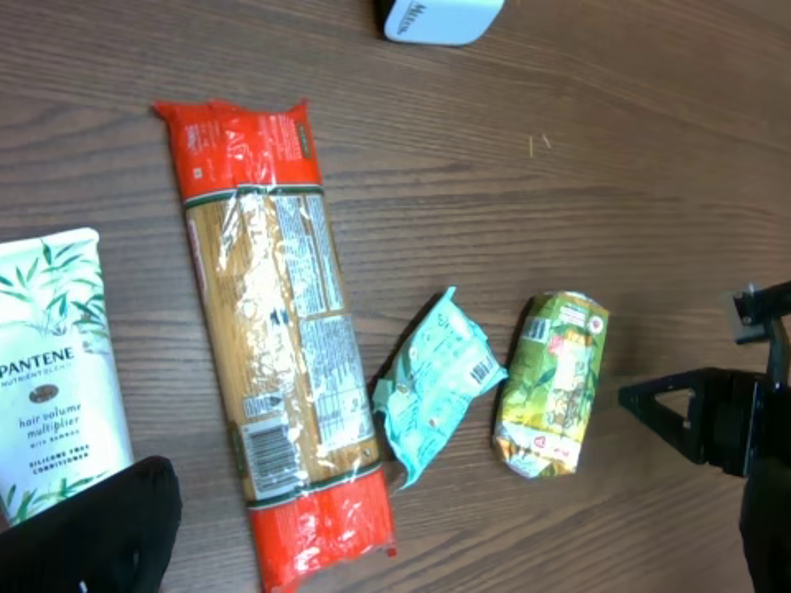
Query: What is the camera-frame offset (left/right, up/down, forward/back) of the white barcode scanner @ (434, 25) relative to the teal packet @ (444, 371)? Report lengths in millimetres. Positive means left and down and forward.
Result: (8, -259, 31)
Query: In a straight line, is the green tea packet @ (551, 389) within 460 millimeters of where the gripper's fingertips are?
Result: yes
